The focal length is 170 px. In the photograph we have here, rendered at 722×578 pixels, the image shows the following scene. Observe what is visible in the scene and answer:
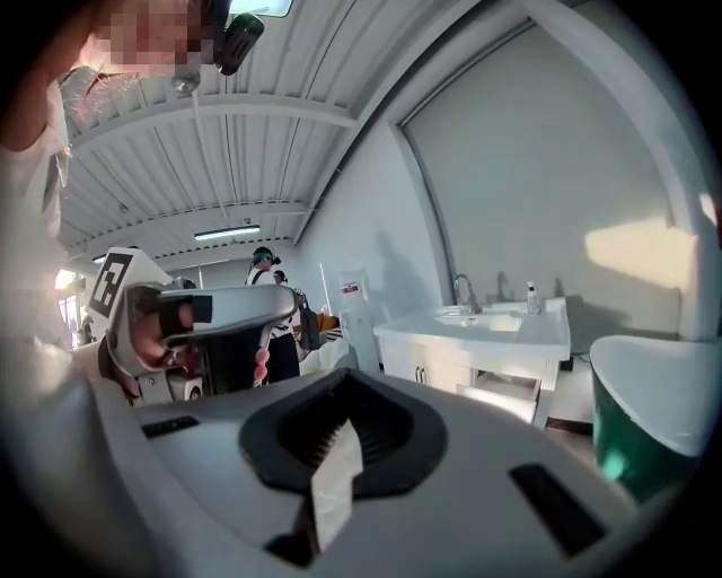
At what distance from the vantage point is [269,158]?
165.9cm

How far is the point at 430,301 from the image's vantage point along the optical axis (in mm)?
1256

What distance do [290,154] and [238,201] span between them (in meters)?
1.24

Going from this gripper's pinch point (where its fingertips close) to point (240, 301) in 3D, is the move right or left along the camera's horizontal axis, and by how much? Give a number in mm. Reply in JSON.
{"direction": "left", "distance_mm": 69}

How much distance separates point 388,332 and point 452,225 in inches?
35.73

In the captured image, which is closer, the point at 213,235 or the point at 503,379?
the point at 503,379

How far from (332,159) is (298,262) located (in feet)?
10.11

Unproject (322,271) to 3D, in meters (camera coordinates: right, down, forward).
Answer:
(-0.666, -0.327, 3.321)

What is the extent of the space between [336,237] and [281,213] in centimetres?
119.6

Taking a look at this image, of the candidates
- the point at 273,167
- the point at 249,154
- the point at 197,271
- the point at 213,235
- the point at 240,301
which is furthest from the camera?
the point at 197,271

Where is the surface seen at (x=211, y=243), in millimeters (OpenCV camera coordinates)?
(-3483, -1084, 3335)

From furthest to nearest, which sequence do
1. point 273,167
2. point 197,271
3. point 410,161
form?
point 197,271 > point 273,167 > point 410,161

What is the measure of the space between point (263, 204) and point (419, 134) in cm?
255.1

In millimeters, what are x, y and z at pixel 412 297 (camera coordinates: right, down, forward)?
(483, 80, 1415)

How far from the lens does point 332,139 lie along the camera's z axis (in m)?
1.64

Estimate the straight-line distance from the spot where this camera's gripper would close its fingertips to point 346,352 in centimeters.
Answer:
172.6

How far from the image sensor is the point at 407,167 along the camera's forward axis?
1190 millimetres

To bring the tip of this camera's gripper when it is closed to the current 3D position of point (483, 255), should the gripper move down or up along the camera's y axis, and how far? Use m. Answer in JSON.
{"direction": "up", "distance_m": 0.268}

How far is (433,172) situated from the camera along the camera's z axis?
114.2cm

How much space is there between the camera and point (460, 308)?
0.98m

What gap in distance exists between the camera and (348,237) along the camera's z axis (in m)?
2.19

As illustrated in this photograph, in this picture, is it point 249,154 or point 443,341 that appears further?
point 249,154

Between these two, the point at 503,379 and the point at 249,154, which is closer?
the point at 503,379

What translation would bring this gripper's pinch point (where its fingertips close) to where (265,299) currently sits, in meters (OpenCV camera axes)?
(-0.057, -0.045, 0.006)

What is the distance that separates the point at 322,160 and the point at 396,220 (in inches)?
59.31

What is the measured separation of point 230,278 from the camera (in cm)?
356.7

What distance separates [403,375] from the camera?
956mm
